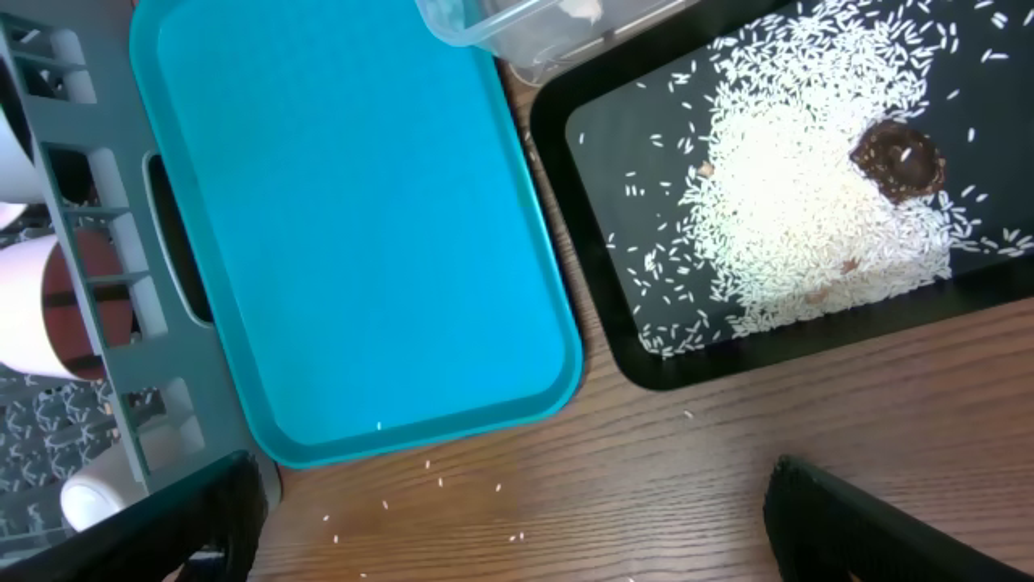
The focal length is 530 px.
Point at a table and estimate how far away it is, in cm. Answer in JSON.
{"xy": [727, 469], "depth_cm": 32.4}
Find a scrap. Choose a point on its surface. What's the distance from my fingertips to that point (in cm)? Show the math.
Where the fingertips would meet: pixel (511, 481), depth ≈ 9.5 cm
Scrap: pixel (897, 157), depth ≈ 25.1 cm
Ahead = object depth − fingertip depth = 25.1 − 9.5 = 15.6 cm
Right of the fingertips ≈ 18.6 cm
Down from the fingertips ≈ -9.8 cm
Straight-line distance = √(ahead² + right² + down²) = √(15.6² + 18.6² + (-9.8)²) = 26.2 cm
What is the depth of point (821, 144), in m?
0.28
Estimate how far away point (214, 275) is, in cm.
44.3
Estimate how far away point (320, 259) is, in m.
0.41
